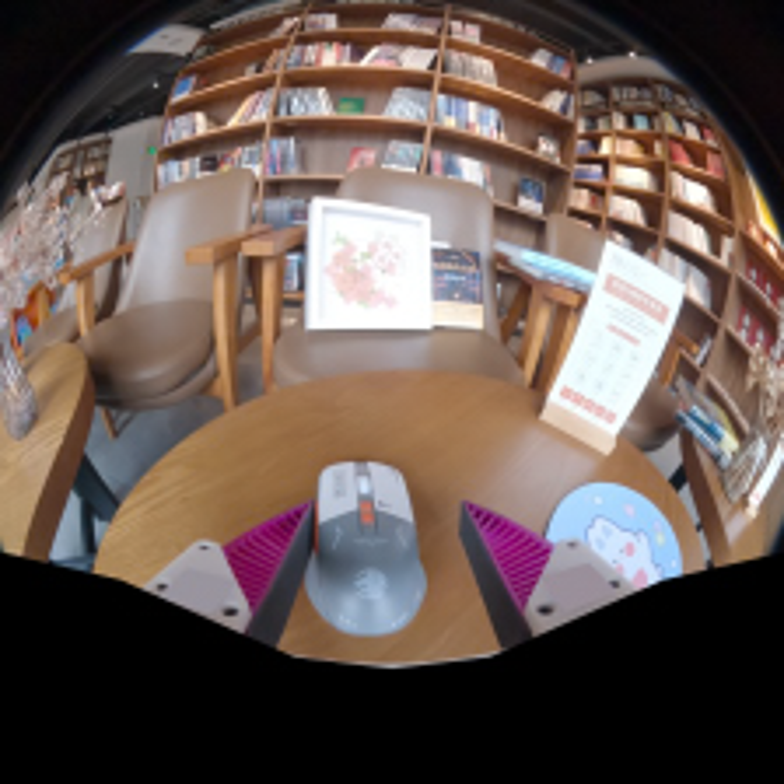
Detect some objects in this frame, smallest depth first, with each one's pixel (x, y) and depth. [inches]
white menu sign: [631, 313], 9.0 in
brown leather armchair: [652, 421], 21.3 in
brown leather armchair: [173, 330], 22.3 in
white picture frame: [369, 267], 24.9 in
dark blue book: [453, 274], 28.3 in
brown leather armchair: [460, 215], 29.1 in
dark blue book: [530, 190], 55.0 in

